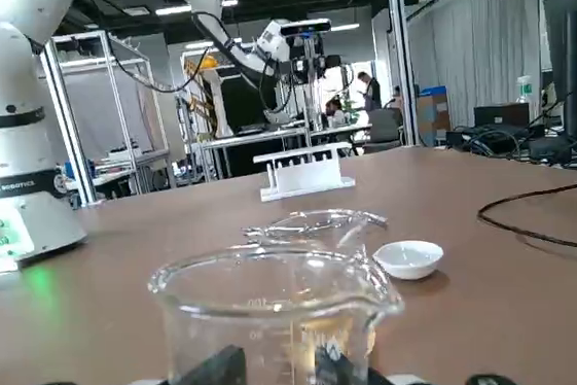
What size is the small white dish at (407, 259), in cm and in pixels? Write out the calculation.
Physical size ≈ 6.1 cm
Edge pixels: (376, 260), (439, 260)
Size in the image = 439 - 376 = 63 px
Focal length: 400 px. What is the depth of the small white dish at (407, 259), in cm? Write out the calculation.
Depth = focal length × physical size / size in the image = 400 × 6.1 / 63 = 38.7 cm
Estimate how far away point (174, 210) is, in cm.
94.8
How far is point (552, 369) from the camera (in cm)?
24.5
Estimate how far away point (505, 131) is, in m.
1.066
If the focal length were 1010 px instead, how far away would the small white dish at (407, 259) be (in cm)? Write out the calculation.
Depth = focal length × physical size / size in the image = 1010 × 6.1 / 63 = 97.8 cm
